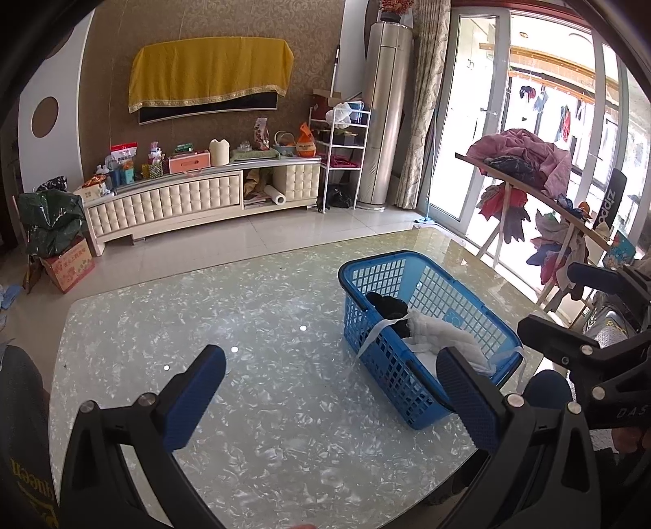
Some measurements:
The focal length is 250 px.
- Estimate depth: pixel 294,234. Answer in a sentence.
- The estimated depth of pixel 294,234 from the camera is 1.57 m.
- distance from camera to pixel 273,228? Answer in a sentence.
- The distance between the lens and pixel 273,228 is 1.61 m.
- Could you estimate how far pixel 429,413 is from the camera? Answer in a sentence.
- The z-distance from the camera to pixel 429,413 is 0.24 m.
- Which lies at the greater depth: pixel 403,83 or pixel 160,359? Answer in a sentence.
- Out of pixel 403,83 and pixel 160,359, the one further from the camera is pixel 403,83.
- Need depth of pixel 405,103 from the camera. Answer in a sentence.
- The camera depth at pixel 405,103 is 1.74 m.
